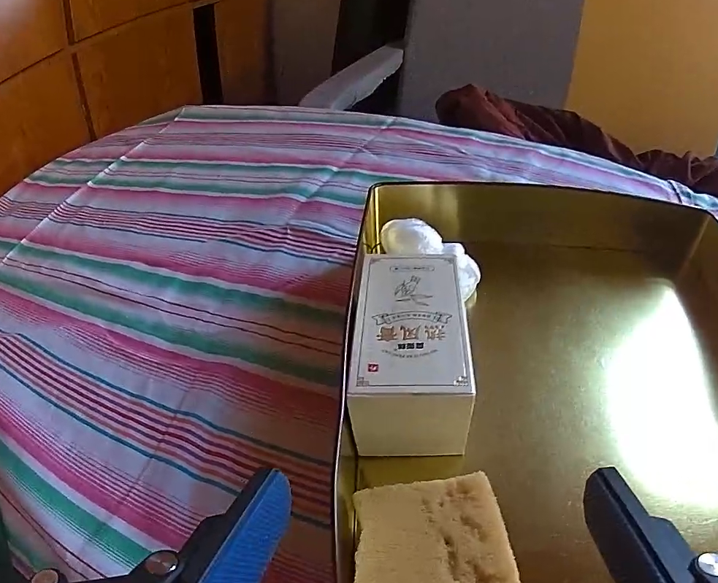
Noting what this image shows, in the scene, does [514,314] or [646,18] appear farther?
[646,18]

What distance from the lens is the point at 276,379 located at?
0.250m

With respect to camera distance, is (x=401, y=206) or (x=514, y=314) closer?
(x=514, y=314)

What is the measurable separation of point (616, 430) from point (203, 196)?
1.317ft

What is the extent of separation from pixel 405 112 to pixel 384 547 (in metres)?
1.012

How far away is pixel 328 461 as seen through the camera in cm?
20.9

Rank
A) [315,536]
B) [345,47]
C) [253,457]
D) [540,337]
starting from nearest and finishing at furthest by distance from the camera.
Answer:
[315,536] → [253,457] → [540,337] → [345,47]

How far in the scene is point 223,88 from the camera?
106.0 cm

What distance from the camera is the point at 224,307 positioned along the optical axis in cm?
29.9

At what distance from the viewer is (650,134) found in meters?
0.805

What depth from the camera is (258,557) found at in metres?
0.087

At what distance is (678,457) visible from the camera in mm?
185

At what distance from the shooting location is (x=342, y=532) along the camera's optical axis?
13.7 centimetres

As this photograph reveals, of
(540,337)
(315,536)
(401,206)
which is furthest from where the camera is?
(401,206)

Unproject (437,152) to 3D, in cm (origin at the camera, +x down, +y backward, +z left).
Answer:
(-14.7, -45.2, -7.8)

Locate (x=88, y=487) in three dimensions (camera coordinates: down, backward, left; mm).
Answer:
(100, -200, 156)

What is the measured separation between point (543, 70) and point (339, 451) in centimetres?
96.1

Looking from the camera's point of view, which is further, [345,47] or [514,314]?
[345,47]

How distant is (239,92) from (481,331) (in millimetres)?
1142

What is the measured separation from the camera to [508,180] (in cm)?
40.5

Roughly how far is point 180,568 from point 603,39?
105.9 centimetres

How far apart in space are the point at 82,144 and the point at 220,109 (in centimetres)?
34.1

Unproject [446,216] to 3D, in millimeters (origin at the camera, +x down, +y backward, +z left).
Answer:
(-55, -318, -62)
